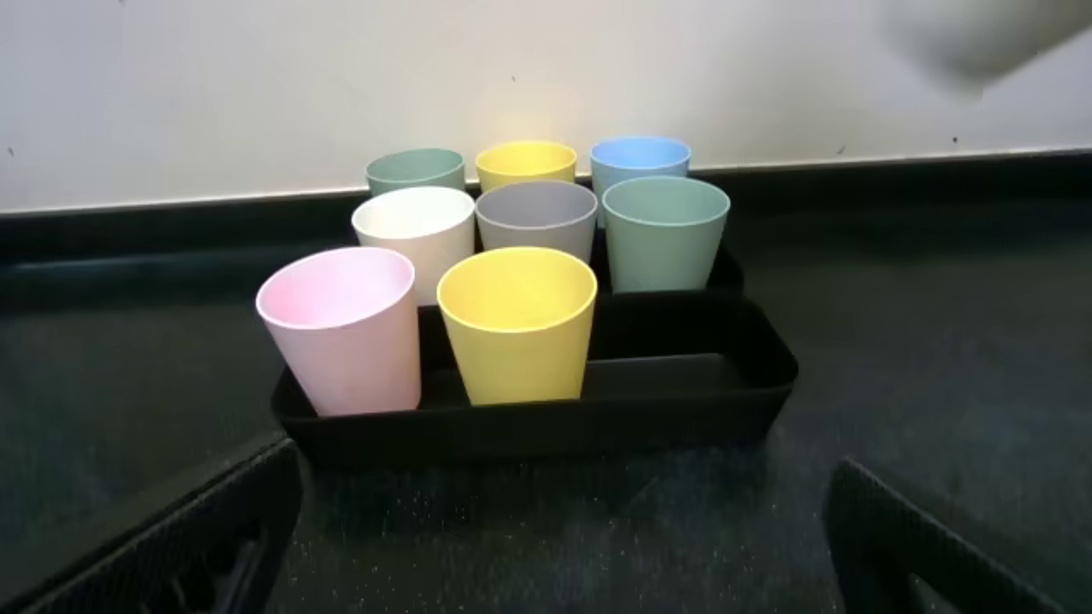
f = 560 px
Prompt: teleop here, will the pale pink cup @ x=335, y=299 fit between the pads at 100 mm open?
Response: Yes.

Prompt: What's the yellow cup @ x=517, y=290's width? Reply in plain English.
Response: The yellow cup @ x=517, y=290 measures 66 mm across.

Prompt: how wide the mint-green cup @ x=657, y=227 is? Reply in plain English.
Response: Edge to edge, the mint-green cup @ x=657, y=227 spans 66 mm.

